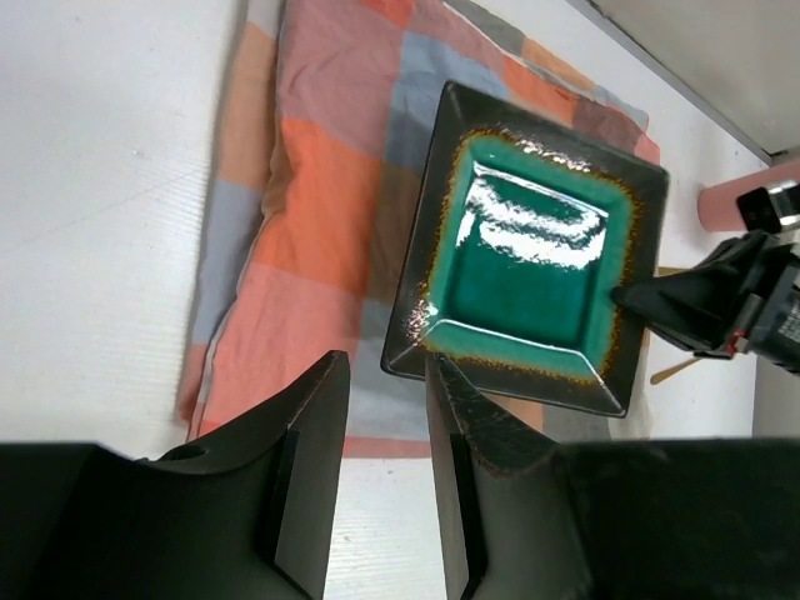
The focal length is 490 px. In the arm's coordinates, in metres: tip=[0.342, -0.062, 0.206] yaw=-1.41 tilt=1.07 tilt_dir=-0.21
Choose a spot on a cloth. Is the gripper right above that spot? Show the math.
Cloth: at (331, 113)
Where the gripper would land: (232, 350)
Offset right in the picture ≈ 0.061 m
Offset up in the picture ≈ 0.162 m
Picture right, in the arm's axes = (cos(yaw), sin(yaw)) = (cos(-1.41), sin(-1.41)) = (0.160, -0.987)
Picture up, in the arm's axes = (-sin(yaw), cos(yaw)) = (0.987, 0.160)
Move = offset right * picture right + offset up * picture up = 0.061 * (0.160, -0.987) + 0.162 * (0.987, 0.160) = (0.170, -0.034) m
Goal = tip + move = (0.342, -0.062) + (0.170, -0.034) = (0.512, -0.096) m
Length of the move = sqrt(0.170^2 + (-0.034)^2) = 0.173 m
Lined up (within 0.02 m)? 0.173 >= 0.02, so no
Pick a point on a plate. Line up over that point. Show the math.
Plate: at (540, 218)
Where the gripper would land: (232, 350)
Offset right in the picture ≈ 0.211 m
Offset up in the picture ≈ 0.097 m
Picture right, in the arm's axes = (cos(yaw), sin(yaw)) = (cos(-1.41), sin(-1.41)) = (0.160, -0.987)
Picture up, in the arm's axes = (-sin(yaw), cos(yaw)) = (0.987, 0.160)
Move = offset right * picture right + offset up * picture up = 0.211 * (0.160, -0.987) + 0.097 * (0.987, 0.160) = (0.129, -0.193) m
Goal = tip + move = (0.342, -0.062) + (0.129, -0.193) = (0.471, -0.255) m
Length of the move = sqrt(0.129^2 + (-0.193)^2) = 0.232 m
Lined up already (within 0.02 m)? 0.232 >= 0.02, so no
